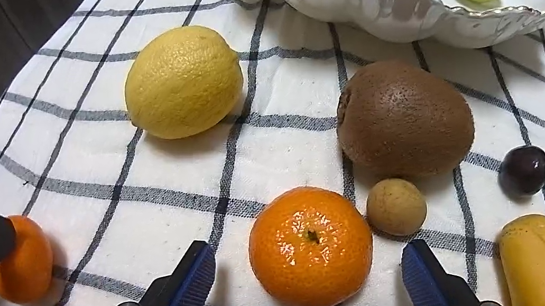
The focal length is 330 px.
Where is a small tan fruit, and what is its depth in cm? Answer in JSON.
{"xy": [396, 207], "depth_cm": 12.9}
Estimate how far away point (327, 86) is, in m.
0.188
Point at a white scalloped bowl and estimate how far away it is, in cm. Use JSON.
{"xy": [356, 1], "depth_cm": 14.8}
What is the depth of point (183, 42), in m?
0.135
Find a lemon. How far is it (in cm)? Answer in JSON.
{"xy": [184, 83], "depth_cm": 13.3}
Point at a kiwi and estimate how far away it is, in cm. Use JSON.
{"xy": [406, 120], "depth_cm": 12.5}
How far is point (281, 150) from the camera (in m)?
0.167
